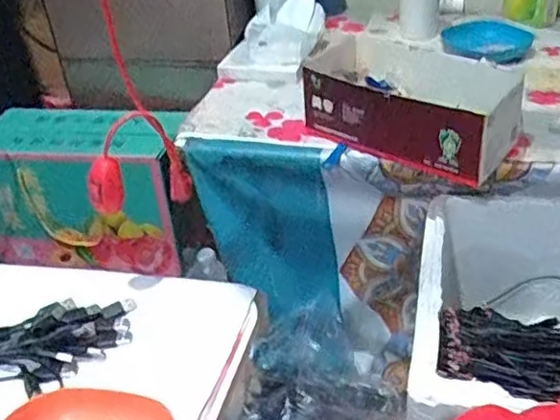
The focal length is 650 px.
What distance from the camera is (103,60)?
1.121 meters

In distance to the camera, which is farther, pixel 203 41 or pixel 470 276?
pixel 203 41

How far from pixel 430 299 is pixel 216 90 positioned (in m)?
0.467

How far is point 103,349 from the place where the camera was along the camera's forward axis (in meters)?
0.584

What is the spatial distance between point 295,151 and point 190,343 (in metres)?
0.320

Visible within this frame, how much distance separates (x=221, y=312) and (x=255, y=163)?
0.268m

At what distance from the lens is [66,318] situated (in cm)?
60.0

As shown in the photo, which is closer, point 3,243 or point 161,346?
point 161,346

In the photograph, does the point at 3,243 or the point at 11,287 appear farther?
the point at 3,243

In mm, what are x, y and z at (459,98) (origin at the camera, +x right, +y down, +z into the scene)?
(240, -149, 841)

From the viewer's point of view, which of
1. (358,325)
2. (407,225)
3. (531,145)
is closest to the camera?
(531,145)

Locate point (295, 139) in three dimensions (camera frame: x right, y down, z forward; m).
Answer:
(0.022, -0.093, 0.851)

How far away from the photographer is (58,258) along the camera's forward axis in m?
1.117

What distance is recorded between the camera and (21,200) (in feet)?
3.483

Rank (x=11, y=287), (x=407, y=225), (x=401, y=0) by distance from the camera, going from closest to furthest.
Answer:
(x=11, y=287) < (x=407, y=225) < (x=401, y=0)

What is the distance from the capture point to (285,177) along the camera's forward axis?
2.759 feet

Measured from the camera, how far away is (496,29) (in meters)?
1.056

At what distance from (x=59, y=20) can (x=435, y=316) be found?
0.790 meters

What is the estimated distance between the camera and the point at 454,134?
0.703 meters

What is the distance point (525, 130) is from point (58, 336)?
0.579m

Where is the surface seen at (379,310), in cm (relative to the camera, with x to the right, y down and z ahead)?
(15.2, 15.3, 97.7)

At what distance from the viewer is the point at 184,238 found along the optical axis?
1119 mm

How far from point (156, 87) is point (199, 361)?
0.617 m
